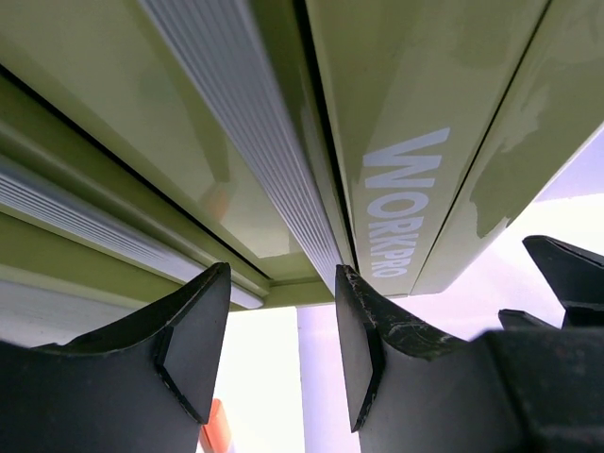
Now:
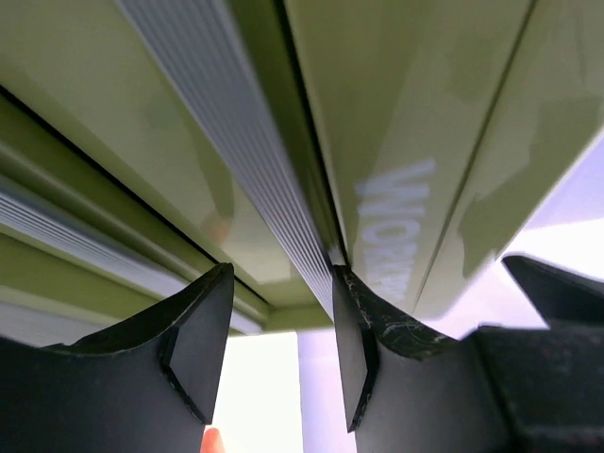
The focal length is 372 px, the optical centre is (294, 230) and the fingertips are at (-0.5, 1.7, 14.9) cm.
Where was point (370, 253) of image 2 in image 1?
[375, 226]
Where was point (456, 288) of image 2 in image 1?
[461, 262]
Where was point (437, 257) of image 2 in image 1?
[443, 230]
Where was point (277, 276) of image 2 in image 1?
[278, 251]
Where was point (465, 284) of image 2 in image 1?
[471, 257]
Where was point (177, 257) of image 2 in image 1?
[177, 233]
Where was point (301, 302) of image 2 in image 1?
[302, 276]
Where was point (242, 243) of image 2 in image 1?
[242, 218]
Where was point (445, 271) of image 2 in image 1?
[451, 244]
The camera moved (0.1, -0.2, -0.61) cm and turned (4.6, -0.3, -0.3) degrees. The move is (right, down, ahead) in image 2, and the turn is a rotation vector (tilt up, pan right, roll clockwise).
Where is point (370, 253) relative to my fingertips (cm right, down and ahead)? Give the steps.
Same point in image 1: (375, 226)
Lens distortion: small
Without the rotation = (375, 226) rotated by (-4.6, 0.3, 0.3) degrees = (377, 256)
Parallax in x = 377 - 370 = 7 px, too small to triangulate
Depth by eye: about 13.0 cm
Right of the camera = (x - centre x) * depth / focal length = (370 - 294) * 13.0 / 372 = 2.7 cm
Down from the camera = (y - centre y) * depth / focal length = (253 - 230) * 13.0 / 372 = 0.8 cm
From the fingertips = (right, down, depth) - fingertips = (2.7, 0.8, 13.0) - (-0.5, 1.7, 14.9) = (3.2, -0.9, -1.9) cm
Between the fingers? no
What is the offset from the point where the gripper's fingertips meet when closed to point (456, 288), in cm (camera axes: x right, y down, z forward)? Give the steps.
Same point in image 1: (461, 262)
Lens distortion: small
Without the rotation = (461, 262) rotated by (-4.6, 0.3, 0.3) degrees = (465, 293)
Parallax in x = 465 - 456 = 9 px, too small to triangulate
Depth by eye: about 18.0 cm
Right of the camera = (x - centre x) * depth / focal length = (456 - 294) * 18.0 / 372 = 7.8 cm
Down from the camera = (y - centre y) * depth / focal length = (288 - 230) * 18.0 / 372 = 2.8 cm
From the fingertips = (right, down, depth) - fingertips = (7.8, 2.8, 18.0) - (-0.5, 1.7, 14.9) = (8.3, 1.1, 3.1) cm
Between the fingers? no
